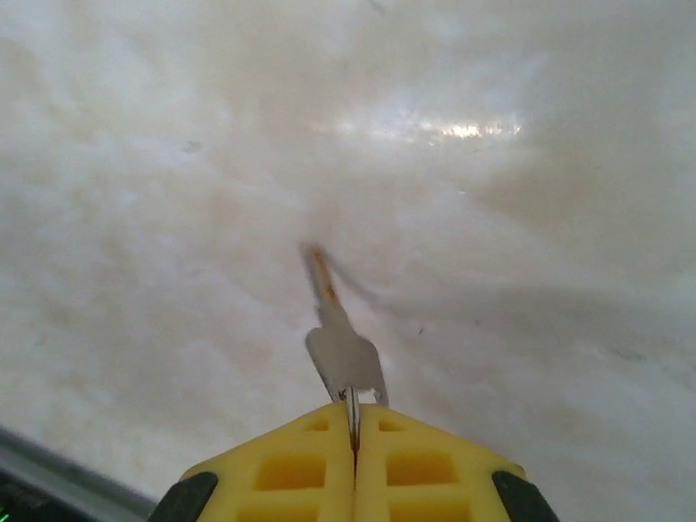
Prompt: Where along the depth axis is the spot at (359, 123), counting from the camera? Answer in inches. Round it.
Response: It's about 4 in away.

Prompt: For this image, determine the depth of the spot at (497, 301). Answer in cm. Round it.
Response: Estimated at 11 cm.

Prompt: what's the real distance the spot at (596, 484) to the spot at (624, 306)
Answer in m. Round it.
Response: Approximately 0.05 m.

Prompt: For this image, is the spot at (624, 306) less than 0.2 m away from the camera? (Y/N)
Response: Y

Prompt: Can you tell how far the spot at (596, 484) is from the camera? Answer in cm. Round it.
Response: Roughly 11 cm.

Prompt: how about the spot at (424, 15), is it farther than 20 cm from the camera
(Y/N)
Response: N

